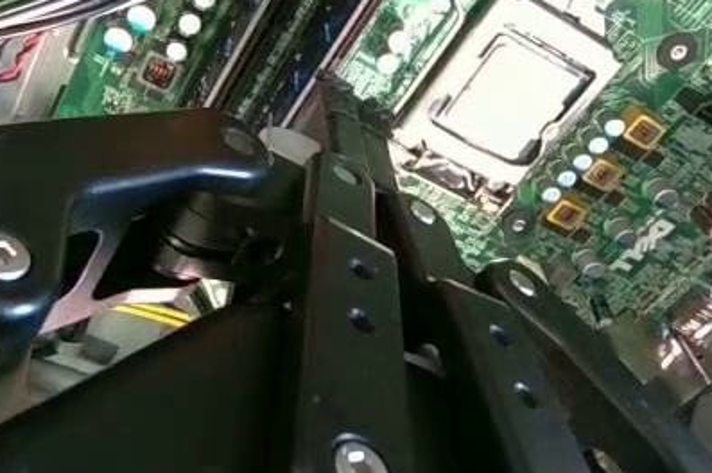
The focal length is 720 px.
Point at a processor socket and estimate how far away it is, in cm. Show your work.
Position in the image: (522, 70)
Edges: (431, 177), (566, 16)
Size in the image = sqrt((566 - 431)^2 + (177 - 16)^2) = 210 px
True size: about 6.3 cm
Depth = focal length * true size / size in the image = 720 * 6.3 / 210 = 21.6 cm
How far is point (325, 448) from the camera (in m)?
0.063
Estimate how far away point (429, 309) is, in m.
0.101
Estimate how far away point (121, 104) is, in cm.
21.9
